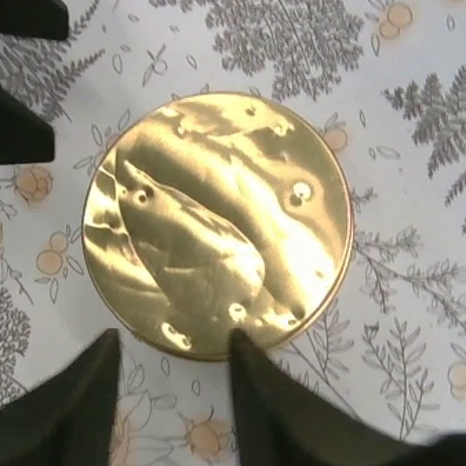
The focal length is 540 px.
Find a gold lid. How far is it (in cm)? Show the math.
Location: (219, 210)
Edges: (86, 256), (348, 194)
Size in pixels = sqrt((348 - 86)^2 + (256 - 194)^2) = 269 px
Real size: about 8.0 cm
Distance from the camera = focal length * real size / size in pixels = 540 * 8.0 / 269 = 16.1 cm
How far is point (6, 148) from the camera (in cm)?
15.3
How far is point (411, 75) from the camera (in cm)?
22.2
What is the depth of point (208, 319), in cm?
15.7
